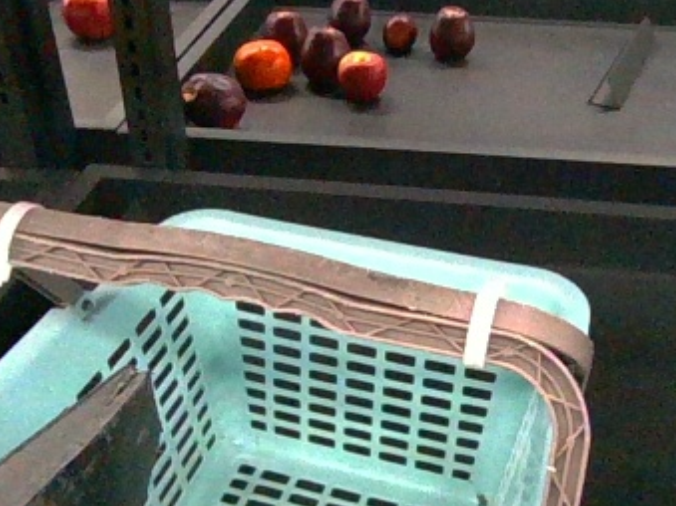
Laterally, the brown ribbed swing handle @ x=262, y=267 lies away from the gripper tips by 6.3 cm to the left.
From the look of it, the brown ribbed swing handle @ x=262, y=267 is 30.8 cm from the camera.
